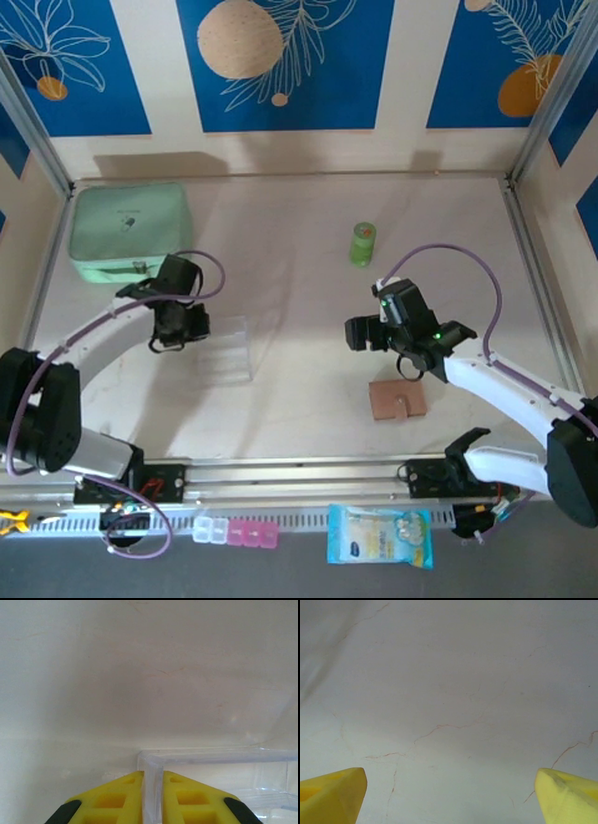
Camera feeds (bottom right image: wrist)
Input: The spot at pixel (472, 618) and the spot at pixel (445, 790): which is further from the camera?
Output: spot at pixel (472, 618)
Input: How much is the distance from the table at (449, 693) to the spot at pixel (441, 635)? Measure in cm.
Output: 6.9
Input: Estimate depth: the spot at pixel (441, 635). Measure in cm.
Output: 20.4
